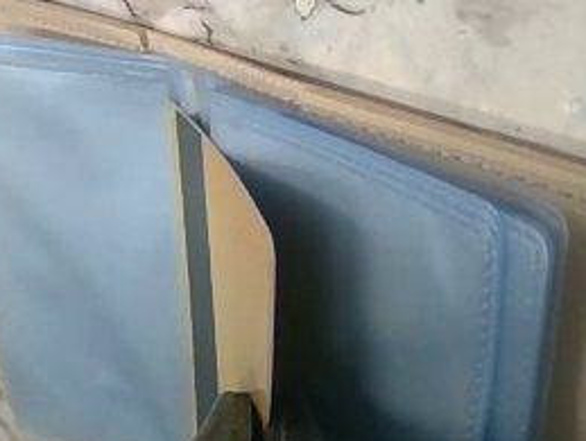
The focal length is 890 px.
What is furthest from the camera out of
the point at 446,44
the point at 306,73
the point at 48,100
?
the point at 48,100

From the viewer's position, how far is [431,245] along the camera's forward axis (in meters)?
0.115

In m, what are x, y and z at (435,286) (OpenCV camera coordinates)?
(0.019, 0.009, 0.117)

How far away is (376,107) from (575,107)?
0.099 feet

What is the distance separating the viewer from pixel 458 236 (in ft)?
0.363

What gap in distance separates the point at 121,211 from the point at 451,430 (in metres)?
0.084

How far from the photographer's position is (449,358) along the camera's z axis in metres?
0.118

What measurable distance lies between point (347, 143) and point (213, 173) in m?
0.032

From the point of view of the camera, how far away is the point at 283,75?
0.133 metres

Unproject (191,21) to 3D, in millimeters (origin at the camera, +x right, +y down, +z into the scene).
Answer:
(-16, -32, 147)

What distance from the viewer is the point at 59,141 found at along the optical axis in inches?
6.90

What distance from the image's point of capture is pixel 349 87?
0.123m

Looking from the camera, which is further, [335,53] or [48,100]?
[48,100]

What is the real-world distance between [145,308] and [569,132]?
0.357ft

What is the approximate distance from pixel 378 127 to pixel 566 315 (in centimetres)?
3.5

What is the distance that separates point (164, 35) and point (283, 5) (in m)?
0.033

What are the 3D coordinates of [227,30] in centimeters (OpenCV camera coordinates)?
(-1.0, -2.9, 14.1)

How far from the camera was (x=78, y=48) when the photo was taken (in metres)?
0.168

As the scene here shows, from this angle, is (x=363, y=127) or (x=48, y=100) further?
(x=48, y=100)

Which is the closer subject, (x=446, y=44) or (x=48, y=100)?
(x=446, y=44)

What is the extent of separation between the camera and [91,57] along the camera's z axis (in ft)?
0.540

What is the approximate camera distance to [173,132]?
158mm

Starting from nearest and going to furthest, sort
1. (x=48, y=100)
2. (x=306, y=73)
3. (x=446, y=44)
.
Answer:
(x=446, y=44) < (x=306, y=73) < (x=48, y=100)
